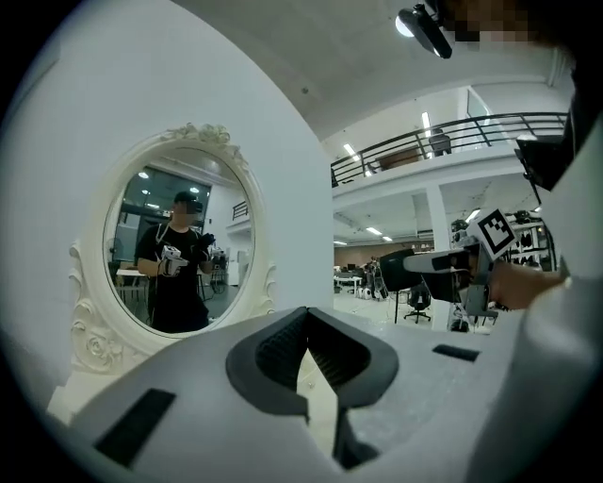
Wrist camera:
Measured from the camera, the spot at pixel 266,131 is 56.5 cm away.
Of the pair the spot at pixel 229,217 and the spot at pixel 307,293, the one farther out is the spot at pixel 307,293.
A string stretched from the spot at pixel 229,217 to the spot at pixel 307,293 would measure 51.3 cm.
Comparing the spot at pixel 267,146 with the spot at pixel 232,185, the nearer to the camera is the spot at pixel 232,185.
